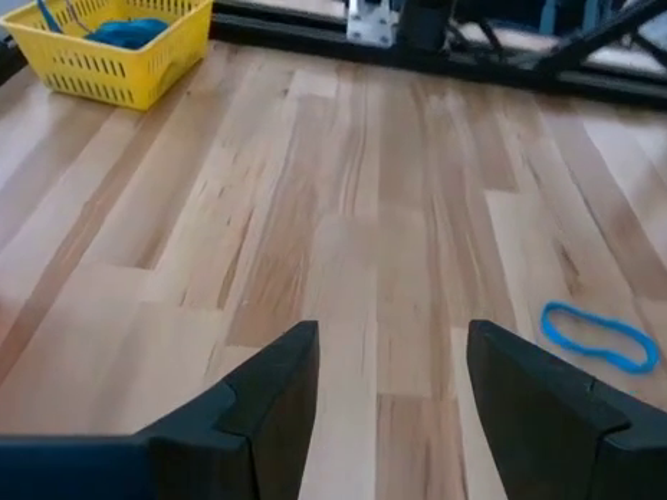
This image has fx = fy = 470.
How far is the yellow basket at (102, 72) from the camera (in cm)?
39.1
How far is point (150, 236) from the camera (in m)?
0.294
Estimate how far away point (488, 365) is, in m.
0.093
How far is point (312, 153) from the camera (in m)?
0.382
